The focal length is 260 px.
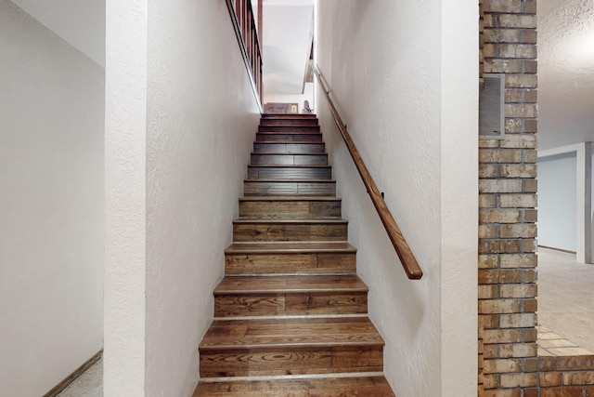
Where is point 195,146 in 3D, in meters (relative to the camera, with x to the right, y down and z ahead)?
(-0.50, -0.26, 1.29)

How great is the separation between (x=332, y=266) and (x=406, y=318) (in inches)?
30.1

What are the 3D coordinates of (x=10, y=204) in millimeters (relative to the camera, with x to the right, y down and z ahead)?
(-1615, 31, 1478)

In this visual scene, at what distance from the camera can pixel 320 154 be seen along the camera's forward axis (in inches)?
126

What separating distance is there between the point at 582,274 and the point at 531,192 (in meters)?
4.78

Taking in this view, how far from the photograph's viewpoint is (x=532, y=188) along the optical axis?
1099 millimetres

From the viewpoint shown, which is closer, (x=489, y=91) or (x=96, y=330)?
(x=489, y=91)

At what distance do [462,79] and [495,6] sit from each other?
1.68ft

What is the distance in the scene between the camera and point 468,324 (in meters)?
0.91

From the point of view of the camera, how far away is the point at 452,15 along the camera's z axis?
896 millimetres

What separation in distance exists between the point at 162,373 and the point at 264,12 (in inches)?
236

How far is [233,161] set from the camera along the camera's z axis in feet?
7.33

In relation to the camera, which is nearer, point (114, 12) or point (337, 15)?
point (114, 12)

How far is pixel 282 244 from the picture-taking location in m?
2.05

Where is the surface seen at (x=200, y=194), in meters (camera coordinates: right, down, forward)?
(-0.51, -0.02, 1.38)

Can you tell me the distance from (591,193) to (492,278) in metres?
6.54

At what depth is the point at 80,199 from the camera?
6.44 ft

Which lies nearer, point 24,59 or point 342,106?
point 24,59

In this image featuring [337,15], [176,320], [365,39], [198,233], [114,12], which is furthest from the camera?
[337,15]

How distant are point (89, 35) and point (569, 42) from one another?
359 cm

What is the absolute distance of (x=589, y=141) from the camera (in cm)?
514

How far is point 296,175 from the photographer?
295 centimetres

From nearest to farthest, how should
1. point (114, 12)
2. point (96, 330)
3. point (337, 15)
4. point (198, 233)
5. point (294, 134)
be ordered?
1. point (114, 12)
2. point (198, 233)
3. point (96, 330)
4. point (337, 15)
5. point (294, 134)
